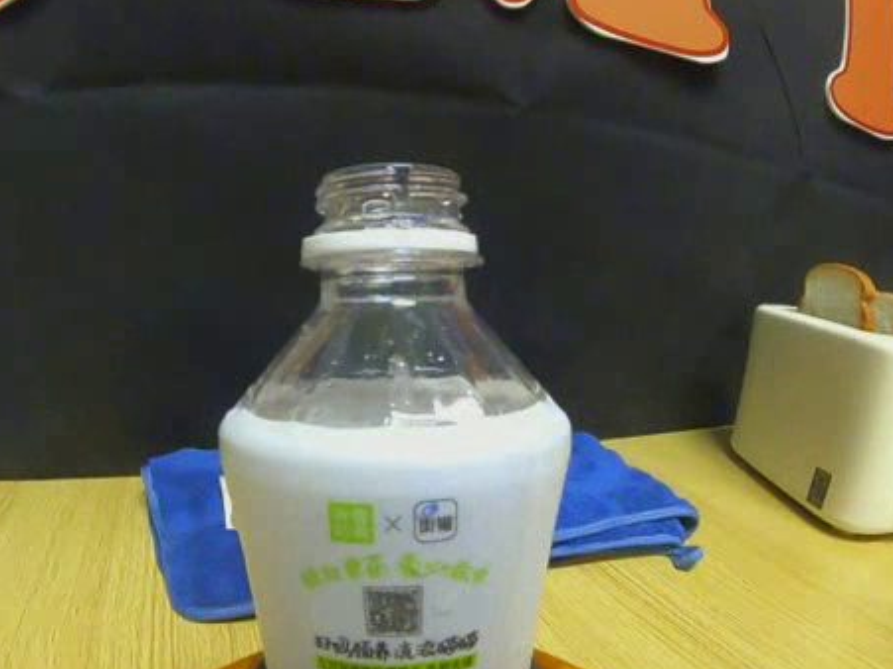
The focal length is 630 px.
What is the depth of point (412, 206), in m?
0.099
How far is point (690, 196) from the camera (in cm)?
48.1
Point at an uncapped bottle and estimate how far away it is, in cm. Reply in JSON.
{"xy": [395, 567], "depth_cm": 9.1}
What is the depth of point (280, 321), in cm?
44.4
